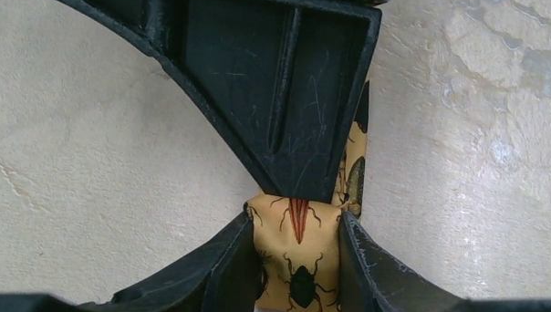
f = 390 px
1. Is the spot at (500, 12) at a shallower depth than the spot at (280, 203)?
No.
2. From the camera, how far is the spot at (457, 56)?
The depth is 6.8 in.
3. The spot at (187, 272) vs the spot at (82, 189), which is nearer the lens?
That would be the spot at (187, 272).
4. Is the spot at (274, 311) further away from the camera than the spot at (352, 296)?
Yes.
